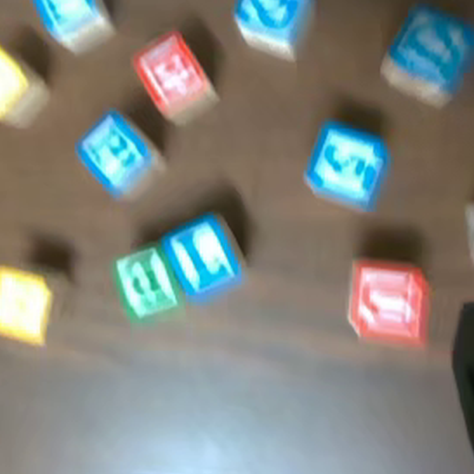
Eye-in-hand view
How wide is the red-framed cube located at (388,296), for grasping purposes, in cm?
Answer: Roughly 3.5 cm.
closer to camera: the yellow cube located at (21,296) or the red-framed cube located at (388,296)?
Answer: The red-framed cube is nearer the lens.
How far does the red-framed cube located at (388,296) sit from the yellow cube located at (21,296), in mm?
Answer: Roughly 185 mm in a straight line.
